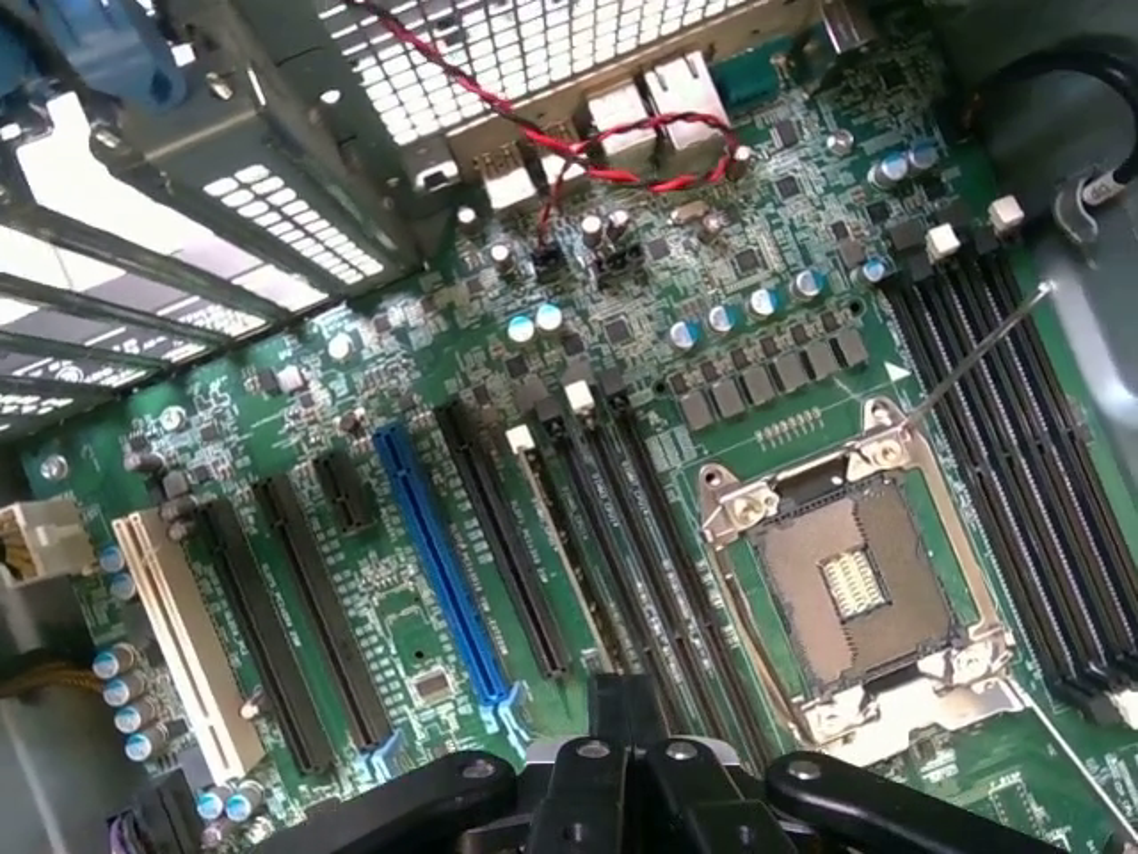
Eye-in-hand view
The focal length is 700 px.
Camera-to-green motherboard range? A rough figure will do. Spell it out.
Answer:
Twenty-two centimetres
